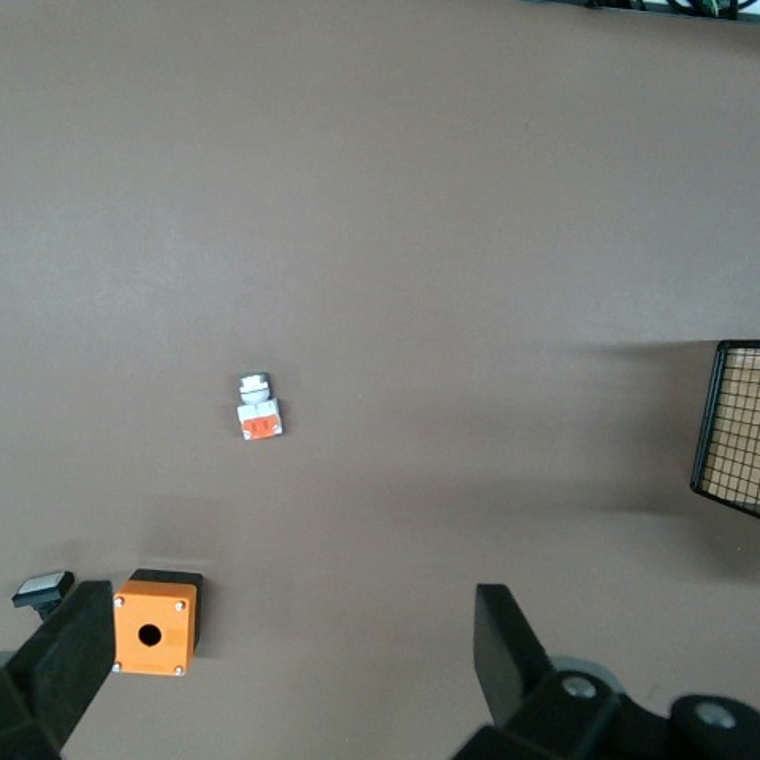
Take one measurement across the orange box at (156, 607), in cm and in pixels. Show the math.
Physical span: about 9.7 cm
Endpoints: (153, 673), (159, 570)
Span in pixels = sqrt((159 - 153)^2 + (673 - 570)^2) = 103 px
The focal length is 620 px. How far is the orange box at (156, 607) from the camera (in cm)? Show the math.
Depth = focal length * physical span / span in pixels = 620 * 9.7 / 103 = 58.4 cm
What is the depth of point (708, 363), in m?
0.620
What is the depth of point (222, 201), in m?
0.603
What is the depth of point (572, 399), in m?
0.623
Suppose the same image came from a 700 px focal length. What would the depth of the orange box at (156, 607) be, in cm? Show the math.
Depth = focal length * physical span / span in pixels = 700 * 9.7 / 103 = 65.9 cm
